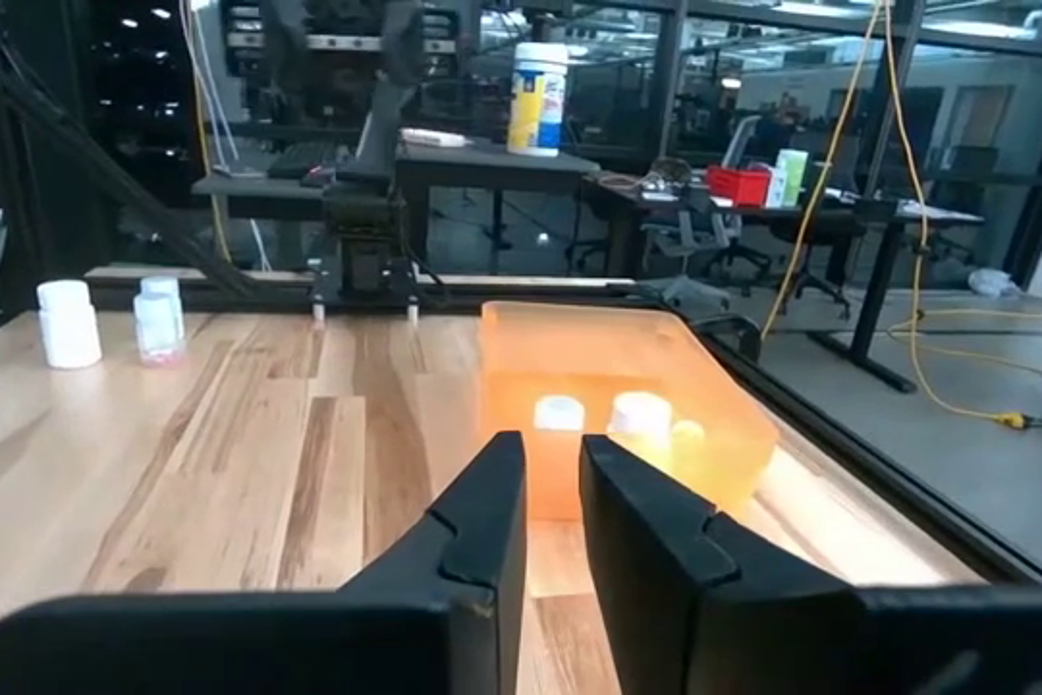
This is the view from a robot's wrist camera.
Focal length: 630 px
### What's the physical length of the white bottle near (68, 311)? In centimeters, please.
About 7.7 centimeters.

